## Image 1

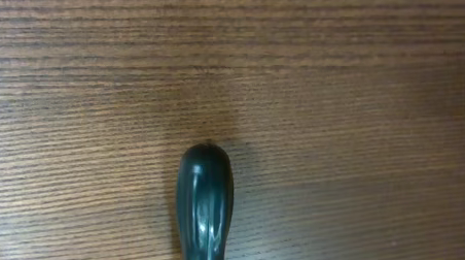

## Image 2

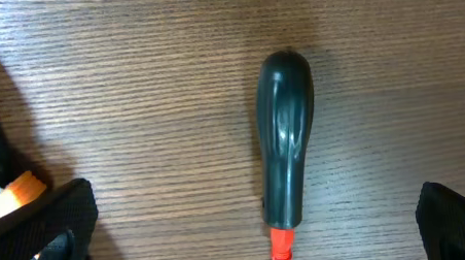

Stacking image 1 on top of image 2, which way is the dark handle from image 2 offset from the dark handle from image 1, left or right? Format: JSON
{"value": "right"}
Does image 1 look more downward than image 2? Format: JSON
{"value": "no"}
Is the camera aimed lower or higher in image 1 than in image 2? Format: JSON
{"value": "higher"}
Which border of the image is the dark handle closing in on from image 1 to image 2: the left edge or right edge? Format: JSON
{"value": "right edge"}
